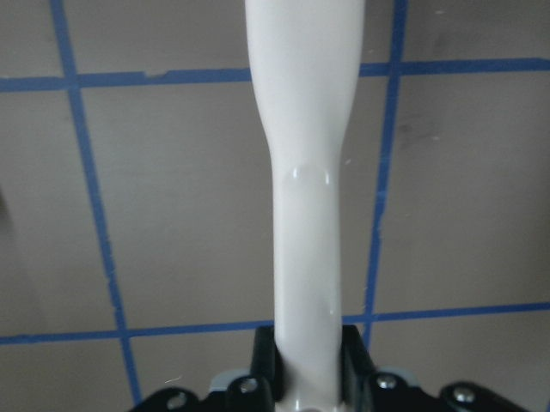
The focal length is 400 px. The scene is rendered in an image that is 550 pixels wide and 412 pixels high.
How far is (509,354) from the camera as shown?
0.440 m

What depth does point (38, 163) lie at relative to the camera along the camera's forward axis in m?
0.321

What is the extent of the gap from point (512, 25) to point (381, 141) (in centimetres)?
12.7

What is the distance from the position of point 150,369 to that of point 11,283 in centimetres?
15.9

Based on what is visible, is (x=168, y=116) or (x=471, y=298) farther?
(x=471, y=298)

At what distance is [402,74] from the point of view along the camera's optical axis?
310 millimetres

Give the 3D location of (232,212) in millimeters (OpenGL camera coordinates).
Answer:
(-38, -5, -349)

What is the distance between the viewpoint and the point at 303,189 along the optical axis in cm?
13.8

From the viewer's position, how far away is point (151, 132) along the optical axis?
1.038 feet

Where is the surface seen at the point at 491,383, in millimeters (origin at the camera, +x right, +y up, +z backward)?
(249, -203, -458)

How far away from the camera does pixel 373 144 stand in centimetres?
33.1

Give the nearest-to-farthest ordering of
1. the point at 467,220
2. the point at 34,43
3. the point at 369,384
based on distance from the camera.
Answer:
the point at 369,384, the point at 34,43, the point at 467,220

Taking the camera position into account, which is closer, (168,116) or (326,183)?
(326,183)

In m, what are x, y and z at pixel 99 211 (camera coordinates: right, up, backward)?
(-0.151, -0.004, -0.341)

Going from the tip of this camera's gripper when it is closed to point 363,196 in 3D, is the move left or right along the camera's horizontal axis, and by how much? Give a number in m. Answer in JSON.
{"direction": "right", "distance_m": 0.065}

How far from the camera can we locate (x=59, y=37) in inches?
11.21

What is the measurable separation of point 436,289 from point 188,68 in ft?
1.012

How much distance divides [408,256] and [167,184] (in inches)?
9.09

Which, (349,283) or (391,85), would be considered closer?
(391,85)

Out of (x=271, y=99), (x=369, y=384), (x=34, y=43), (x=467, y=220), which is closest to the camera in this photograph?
(x=369, y=384)

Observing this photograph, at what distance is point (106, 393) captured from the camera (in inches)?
16.81

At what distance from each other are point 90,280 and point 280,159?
0.298 meters

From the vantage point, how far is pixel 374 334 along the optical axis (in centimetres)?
41.6

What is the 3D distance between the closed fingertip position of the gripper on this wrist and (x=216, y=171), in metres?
0.203

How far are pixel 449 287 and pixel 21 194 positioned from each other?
399 mm

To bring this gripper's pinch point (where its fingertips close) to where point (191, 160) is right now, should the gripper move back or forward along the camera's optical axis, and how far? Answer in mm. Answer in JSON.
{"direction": "forward", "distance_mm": 167}

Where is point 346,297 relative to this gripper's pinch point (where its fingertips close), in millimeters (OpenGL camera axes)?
(57, -31, -234)
